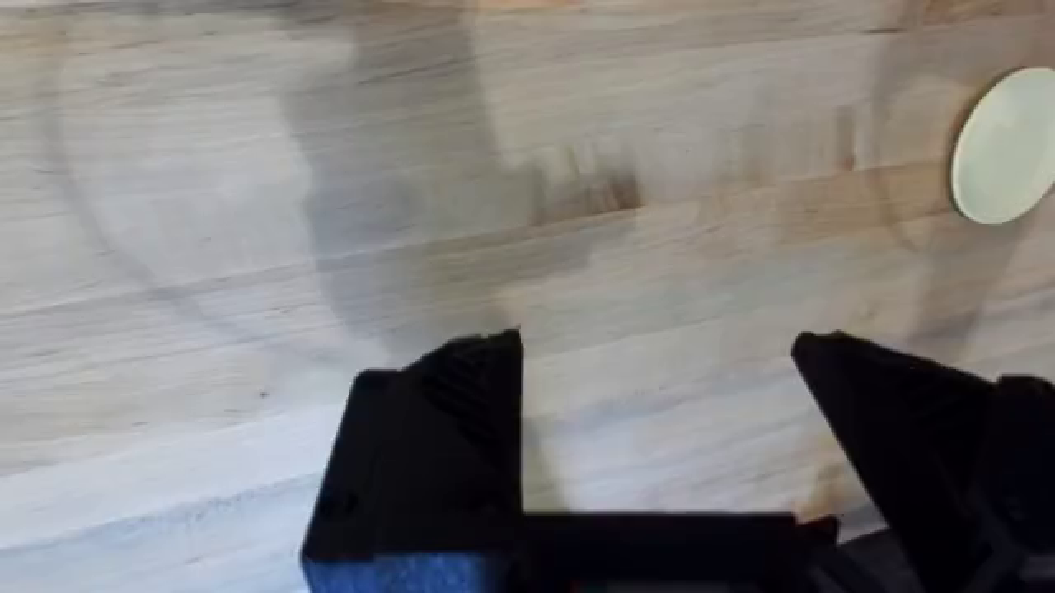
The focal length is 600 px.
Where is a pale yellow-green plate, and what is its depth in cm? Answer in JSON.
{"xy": [1006, 145], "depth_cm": 45.1}
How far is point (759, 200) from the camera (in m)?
0.412
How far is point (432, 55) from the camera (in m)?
0.322
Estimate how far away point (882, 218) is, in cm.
44.8
